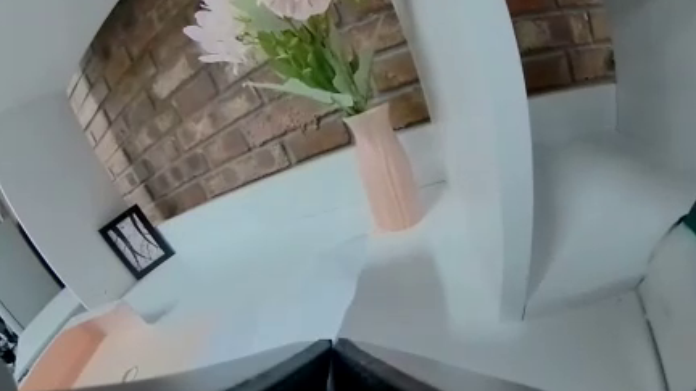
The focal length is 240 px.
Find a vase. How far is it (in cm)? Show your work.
Position in the image: (387, 166)
Opposite edges: (360, 176), (409, 161)
Span in pixels = √((409 - 360)² + (176 - 161)²) = 51 px
True span ≈ 5.1 cm
Distance = focal length · true span / span in pixels = 240 · 5.1 / 51 = 24.0 cm
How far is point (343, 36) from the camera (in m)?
0.300
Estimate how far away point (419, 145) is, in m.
0.292
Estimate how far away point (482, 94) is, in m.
0.079
